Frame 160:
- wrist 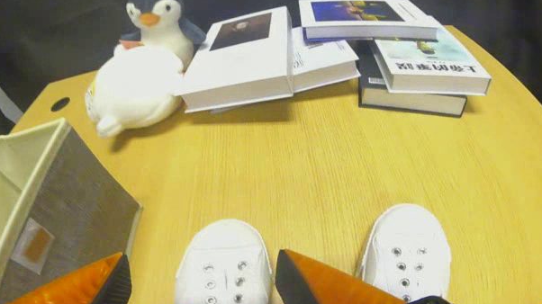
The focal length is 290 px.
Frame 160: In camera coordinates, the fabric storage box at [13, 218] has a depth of 13cm.
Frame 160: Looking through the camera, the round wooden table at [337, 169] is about 34cm away.
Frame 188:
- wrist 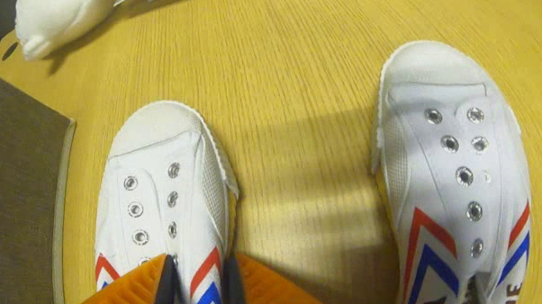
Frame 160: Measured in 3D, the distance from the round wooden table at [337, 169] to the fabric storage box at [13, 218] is 32cm.
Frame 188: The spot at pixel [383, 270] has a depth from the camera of 15cm.
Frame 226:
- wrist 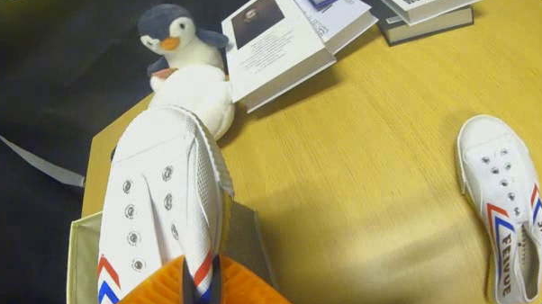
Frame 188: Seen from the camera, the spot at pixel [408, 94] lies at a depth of 13cm.
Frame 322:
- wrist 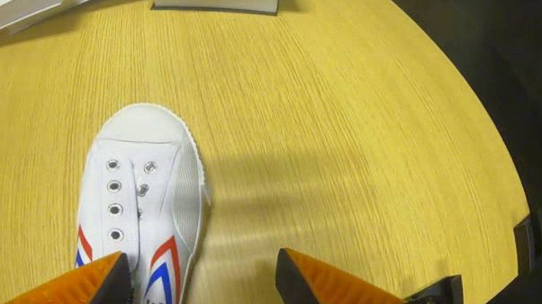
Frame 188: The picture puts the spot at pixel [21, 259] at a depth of 15cm.
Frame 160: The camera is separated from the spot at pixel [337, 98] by 43cm.
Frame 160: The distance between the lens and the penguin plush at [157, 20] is 42cm.
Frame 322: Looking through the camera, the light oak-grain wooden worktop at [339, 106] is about 28cm away.
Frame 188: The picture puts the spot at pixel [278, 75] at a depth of 21cm.
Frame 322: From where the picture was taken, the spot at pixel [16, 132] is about 21cm away.
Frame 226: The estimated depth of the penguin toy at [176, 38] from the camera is 45cm.
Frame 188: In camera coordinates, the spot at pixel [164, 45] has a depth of 26cm.
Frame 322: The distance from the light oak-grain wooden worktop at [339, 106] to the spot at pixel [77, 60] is 29cm.
